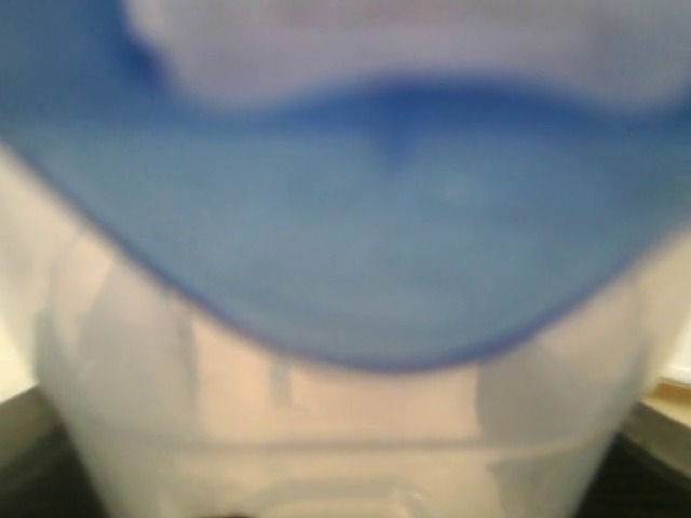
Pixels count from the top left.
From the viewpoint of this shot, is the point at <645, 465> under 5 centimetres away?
No
